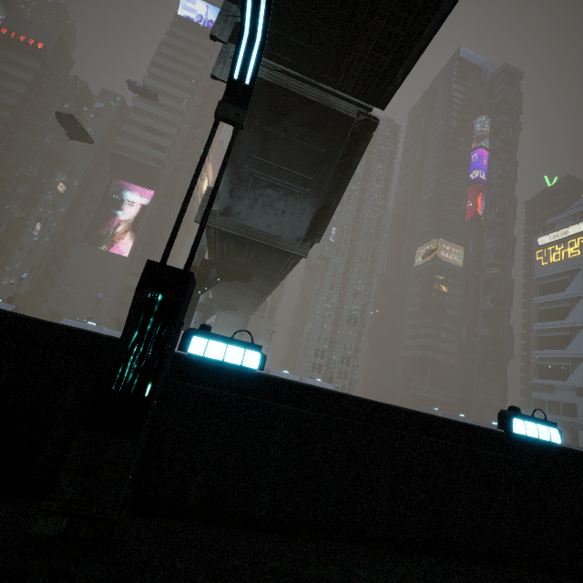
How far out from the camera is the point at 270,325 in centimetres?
7069

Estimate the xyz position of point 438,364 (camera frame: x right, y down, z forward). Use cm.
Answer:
(3517, 1753, 6969)

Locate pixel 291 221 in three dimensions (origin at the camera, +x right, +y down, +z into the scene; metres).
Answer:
(0.02, -3.27, 13.68)

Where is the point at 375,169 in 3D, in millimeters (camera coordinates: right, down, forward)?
(21987, -31732, 76062)

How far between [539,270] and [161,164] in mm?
84487

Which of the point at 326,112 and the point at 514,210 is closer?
the point at 326,112

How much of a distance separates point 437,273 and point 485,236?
1729 centimetres

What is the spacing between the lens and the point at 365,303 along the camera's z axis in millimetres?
69125

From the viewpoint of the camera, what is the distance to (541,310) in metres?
63.8

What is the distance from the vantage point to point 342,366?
206ft

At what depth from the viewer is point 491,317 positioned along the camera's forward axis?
228 feet

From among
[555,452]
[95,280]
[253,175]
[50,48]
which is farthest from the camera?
[50,48]

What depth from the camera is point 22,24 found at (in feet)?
186

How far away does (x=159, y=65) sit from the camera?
60750 mm

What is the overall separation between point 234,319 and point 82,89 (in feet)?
195

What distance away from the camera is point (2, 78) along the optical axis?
5416 centimetres

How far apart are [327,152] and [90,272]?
55.1 m

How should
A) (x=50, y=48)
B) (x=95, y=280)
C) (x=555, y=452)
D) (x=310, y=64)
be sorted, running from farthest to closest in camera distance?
(x=50, y=48) → (x=95, y=280) → (x=310, y=64) → (x=555, y=452)

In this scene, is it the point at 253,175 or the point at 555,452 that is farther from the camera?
the point at 253,175

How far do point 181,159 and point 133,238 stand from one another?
23.8 meters

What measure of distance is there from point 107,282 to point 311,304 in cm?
4500

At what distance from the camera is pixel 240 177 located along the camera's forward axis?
12391 mm

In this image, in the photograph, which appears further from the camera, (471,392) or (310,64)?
(471,392)
